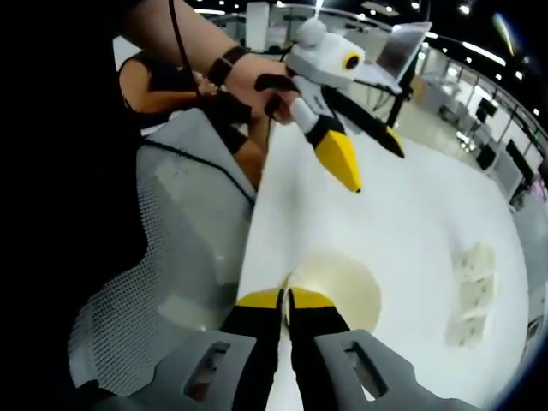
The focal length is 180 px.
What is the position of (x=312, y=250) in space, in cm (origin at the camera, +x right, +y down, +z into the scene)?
(4.2, 5.8, 24.6)

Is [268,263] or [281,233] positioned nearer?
[268,263]

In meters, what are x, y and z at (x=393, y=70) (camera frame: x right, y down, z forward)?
(0.312, -0.388, 0.327)

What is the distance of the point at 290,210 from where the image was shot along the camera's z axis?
28.2cm

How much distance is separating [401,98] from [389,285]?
0.607 m

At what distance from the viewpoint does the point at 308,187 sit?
310 millimetres

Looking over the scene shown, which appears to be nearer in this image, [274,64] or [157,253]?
[157,253]

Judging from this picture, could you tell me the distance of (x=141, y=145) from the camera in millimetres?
128

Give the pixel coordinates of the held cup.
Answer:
(338,282)

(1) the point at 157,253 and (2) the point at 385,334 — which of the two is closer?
(1) the point at 157,253

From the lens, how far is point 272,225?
0.265 m

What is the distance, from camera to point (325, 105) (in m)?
0.156

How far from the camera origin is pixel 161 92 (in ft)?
1.680

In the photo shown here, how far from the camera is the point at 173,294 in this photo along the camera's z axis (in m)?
0.146

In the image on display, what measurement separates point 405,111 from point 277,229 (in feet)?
13.097

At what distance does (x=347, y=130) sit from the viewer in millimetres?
435

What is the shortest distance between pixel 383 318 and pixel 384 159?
0.346m

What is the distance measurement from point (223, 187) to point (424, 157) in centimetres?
55.8
